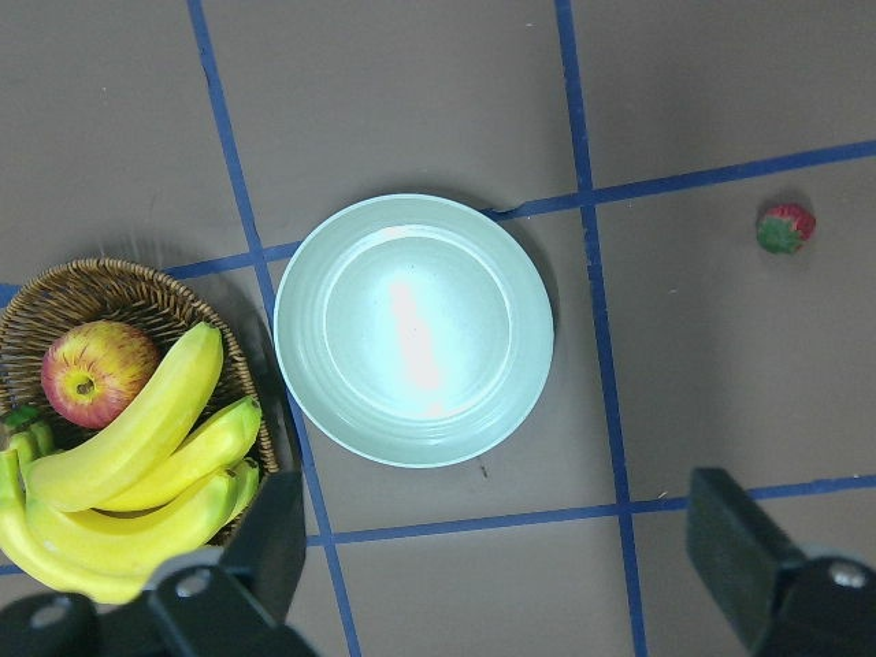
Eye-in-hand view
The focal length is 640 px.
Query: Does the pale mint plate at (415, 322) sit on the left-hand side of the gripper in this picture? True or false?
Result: true
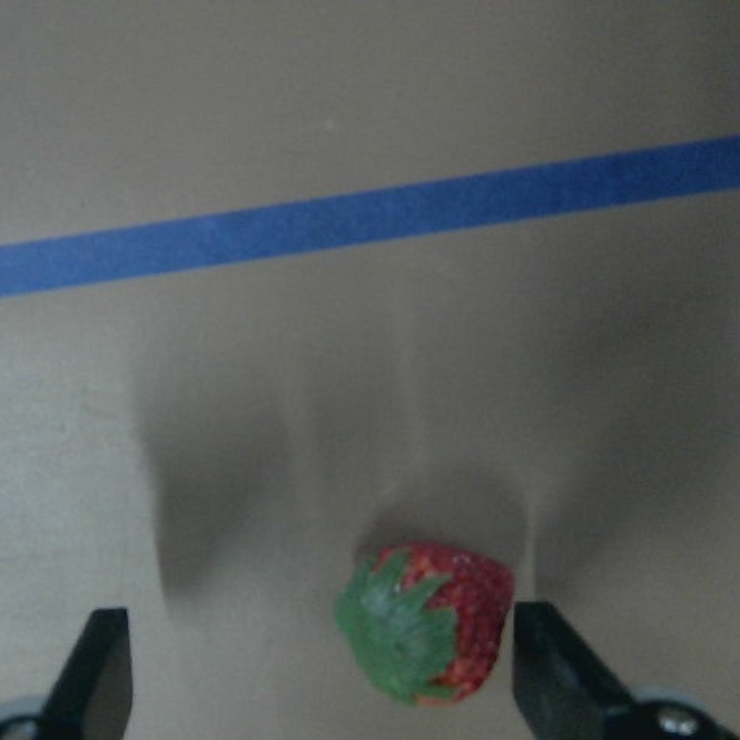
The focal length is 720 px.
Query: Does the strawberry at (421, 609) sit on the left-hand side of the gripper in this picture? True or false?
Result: false
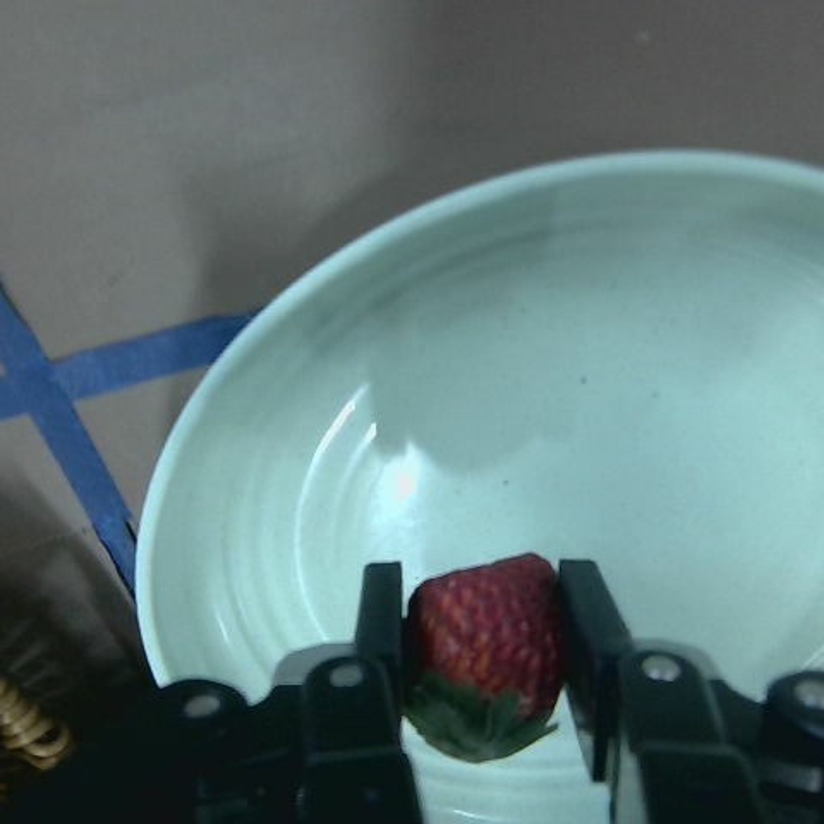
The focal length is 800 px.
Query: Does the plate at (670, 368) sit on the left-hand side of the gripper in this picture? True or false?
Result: false
